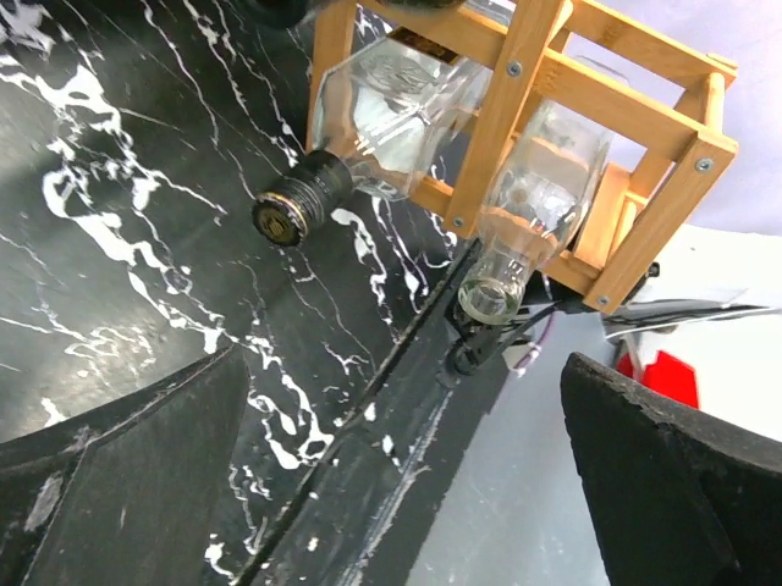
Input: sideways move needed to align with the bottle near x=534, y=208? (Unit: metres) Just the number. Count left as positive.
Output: -0.069
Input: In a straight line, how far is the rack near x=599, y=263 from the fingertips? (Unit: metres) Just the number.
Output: 0.220
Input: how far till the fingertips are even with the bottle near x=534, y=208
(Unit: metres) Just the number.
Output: 0.134
